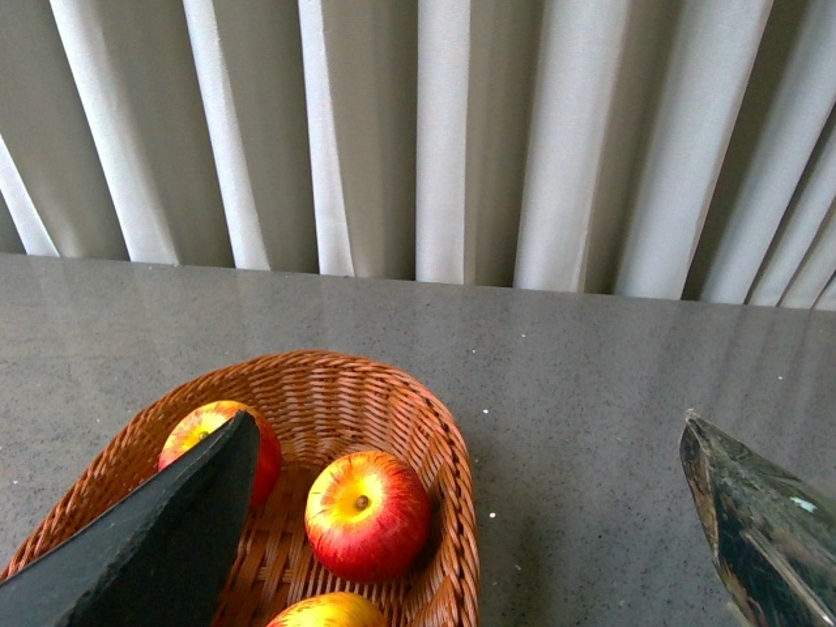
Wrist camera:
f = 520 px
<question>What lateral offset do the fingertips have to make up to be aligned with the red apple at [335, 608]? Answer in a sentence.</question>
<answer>The lateral offset of the red apple at [335, 608] from the gripper fingertips is 1.8in to the left.</answer>
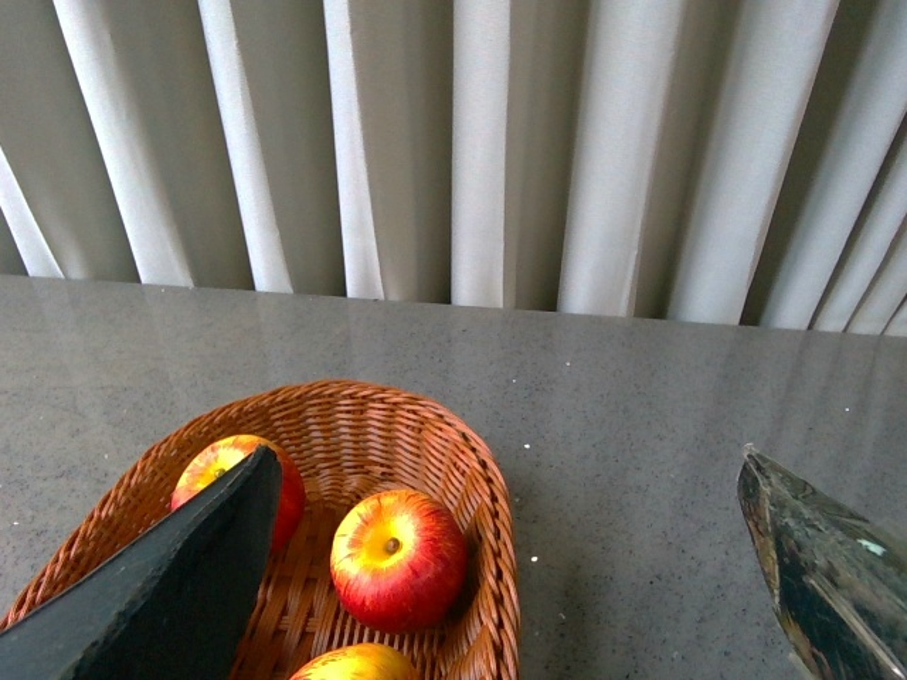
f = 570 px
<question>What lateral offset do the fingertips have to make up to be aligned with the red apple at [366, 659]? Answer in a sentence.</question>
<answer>The lateral offset of the red apple at [366, 659] from the gripper fingertips is 1.7in to the left.</answer>
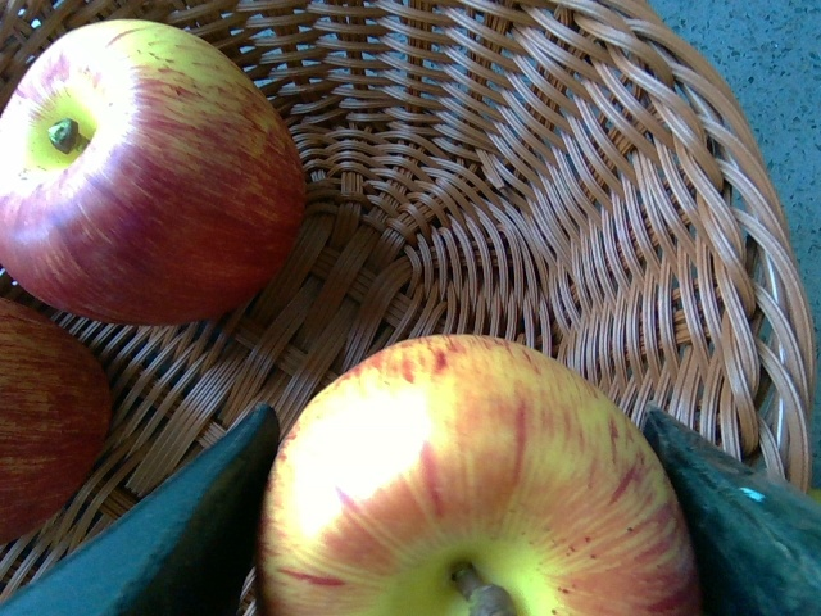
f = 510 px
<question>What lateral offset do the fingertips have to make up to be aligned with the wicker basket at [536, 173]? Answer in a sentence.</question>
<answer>The lateral offset of the wicker basket from the gripper fingertips is 1.2in to the right.</answer>
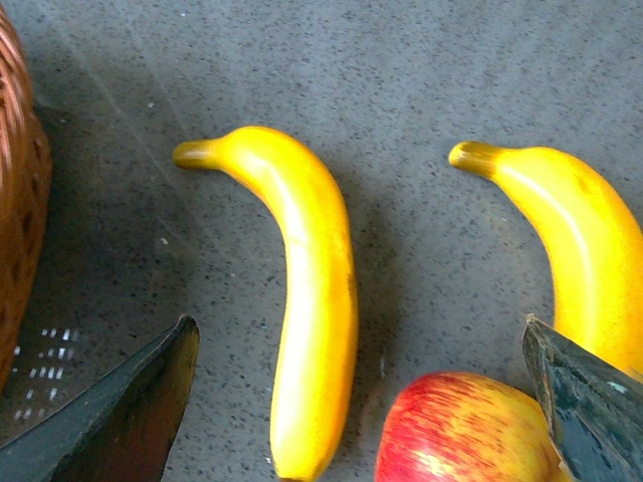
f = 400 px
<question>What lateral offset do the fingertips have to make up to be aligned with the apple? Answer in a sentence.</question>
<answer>The lateral offset of the apple from the gripper fingertips is 1.5in to the right.</answer>
